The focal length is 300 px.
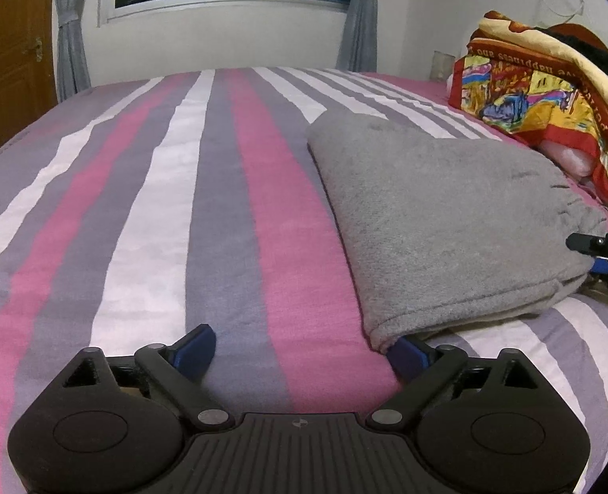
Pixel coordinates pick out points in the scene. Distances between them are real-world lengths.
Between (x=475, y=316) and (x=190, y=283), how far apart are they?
0.141 meters

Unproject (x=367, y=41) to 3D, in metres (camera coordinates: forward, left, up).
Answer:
(1.560, -0.415, 1.341)

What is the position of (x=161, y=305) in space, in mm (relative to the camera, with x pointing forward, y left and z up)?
(130, 69, -28)

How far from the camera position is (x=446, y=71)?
53.59 inches

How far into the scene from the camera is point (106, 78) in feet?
4.149

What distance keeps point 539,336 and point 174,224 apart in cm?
24.0

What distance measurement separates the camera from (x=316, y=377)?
11.2cm

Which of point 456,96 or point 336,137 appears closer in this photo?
point 336,137

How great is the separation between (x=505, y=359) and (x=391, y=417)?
50 millimetres

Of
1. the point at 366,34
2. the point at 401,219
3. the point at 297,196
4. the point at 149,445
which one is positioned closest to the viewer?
the point at 149,445

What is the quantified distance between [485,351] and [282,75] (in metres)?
0.858

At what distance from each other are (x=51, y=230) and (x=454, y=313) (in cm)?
26.1

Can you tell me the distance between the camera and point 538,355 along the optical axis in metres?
0.121

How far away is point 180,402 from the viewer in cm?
6.3

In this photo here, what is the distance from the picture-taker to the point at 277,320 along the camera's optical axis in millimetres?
132

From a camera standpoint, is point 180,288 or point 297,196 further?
point 297,196

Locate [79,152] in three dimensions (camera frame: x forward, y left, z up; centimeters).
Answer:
(27.8, 27.9, 12.1)

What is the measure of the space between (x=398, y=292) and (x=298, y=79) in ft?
2.451

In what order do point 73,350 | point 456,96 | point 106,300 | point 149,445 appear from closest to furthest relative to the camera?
point 149,445, point 73,350, point 106,300, point 456,96

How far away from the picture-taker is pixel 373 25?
1.500 metres

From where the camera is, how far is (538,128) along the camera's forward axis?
0.524m

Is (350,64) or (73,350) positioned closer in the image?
(73,350)

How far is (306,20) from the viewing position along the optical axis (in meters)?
1.484
